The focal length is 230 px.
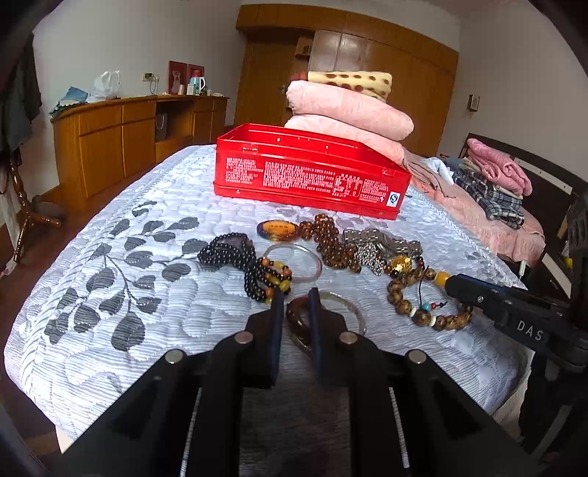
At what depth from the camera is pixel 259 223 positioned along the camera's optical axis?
21.7cm

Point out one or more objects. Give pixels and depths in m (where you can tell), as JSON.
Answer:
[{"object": "amber pendant", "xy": [277, 229], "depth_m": 0.199}, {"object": "clear bangle", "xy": [294, 262]}, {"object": "open red tin", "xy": [312, 175], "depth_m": 0.247}, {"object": "wooden dresser", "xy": [121, 131], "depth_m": 1.085}, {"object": "white leaf-patterned bedspread", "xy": [154, 204], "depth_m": 0.211}, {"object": "metal watch band", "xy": [385, 240]}]

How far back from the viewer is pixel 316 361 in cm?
7.1

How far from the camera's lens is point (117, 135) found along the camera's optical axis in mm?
1061

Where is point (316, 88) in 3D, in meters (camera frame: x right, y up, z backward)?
(0.098, 0.735, -0.905)

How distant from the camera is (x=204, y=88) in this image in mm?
1973

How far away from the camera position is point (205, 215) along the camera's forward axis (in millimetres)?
211

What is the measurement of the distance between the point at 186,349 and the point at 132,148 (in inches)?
70.99

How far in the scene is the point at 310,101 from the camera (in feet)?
3.053

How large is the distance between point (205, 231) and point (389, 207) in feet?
0.728

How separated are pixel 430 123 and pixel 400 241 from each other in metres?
3.746

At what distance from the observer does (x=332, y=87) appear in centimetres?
90.6

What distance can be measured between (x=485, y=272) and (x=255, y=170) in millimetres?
313

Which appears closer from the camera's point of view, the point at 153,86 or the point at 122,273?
the point at 122,273

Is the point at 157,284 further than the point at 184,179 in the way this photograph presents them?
No

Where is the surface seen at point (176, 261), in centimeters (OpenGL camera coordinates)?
(-8.8, -1.5, -15.0)

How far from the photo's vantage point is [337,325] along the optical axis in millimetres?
88

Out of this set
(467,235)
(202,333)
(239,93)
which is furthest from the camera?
(239,93)
